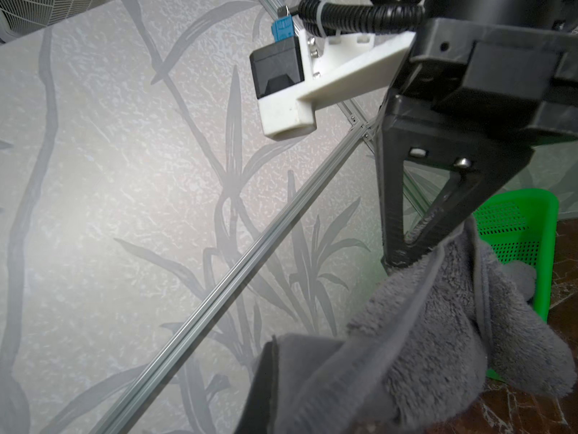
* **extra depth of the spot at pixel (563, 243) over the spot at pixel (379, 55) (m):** 0.37
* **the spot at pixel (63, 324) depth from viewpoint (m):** 0.39
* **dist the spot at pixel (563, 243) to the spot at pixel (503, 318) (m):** 0.53
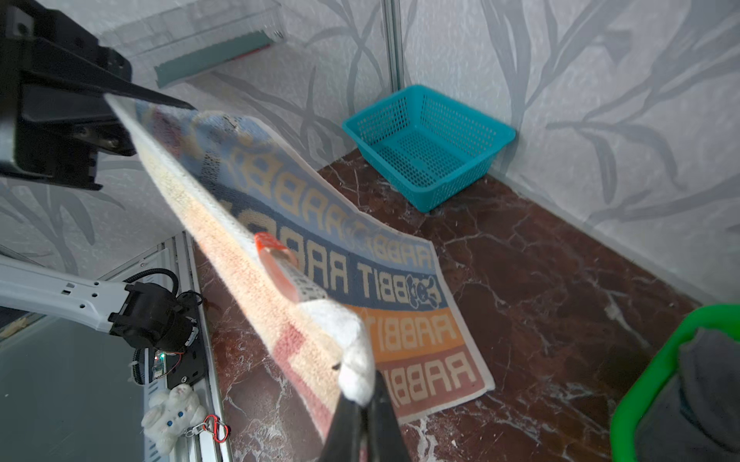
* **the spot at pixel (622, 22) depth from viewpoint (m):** 0.35
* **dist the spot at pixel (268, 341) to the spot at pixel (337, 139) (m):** 0.79
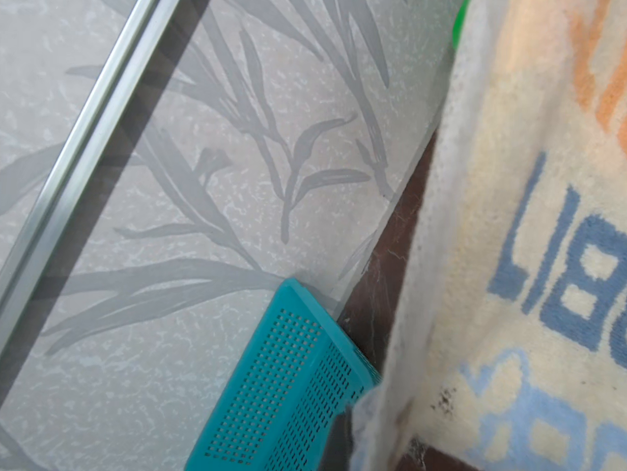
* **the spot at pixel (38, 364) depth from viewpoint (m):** 0.45
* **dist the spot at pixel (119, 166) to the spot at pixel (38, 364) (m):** 0.24
